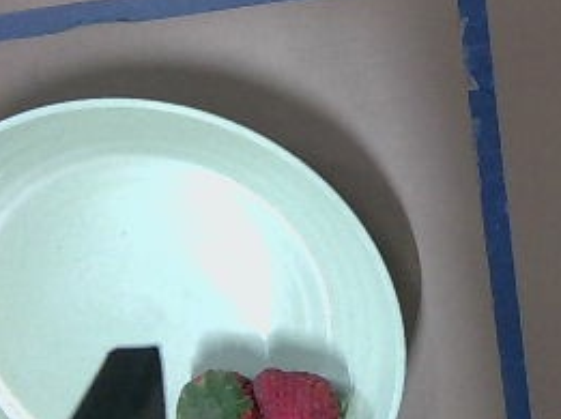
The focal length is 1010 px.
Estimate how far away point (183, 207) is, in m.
0.367
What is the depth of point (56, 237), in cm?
37.4
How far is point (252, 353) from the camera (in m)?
0.389
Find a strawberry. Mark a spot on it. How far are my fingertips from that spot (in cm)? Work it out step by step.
Where the fingertips would meet: at (462, 371), depth ≈ 15.9 cm
Strawberry: at (299, 405), depth ≈ 37.0 cm
Forward = object depth - fingertip depth = 37.0 - 15.9 = 21.1 cm
Right of the fingertips ≈ -4.5 cm
Down from the fingertips ≈ 6.4 cm
Straight-line distance = sqrt(forward^2 + right^2 + down^2) = sqrt(21.1^2 + (-4.5)^2 + 6.4^2) = 22.5 cm
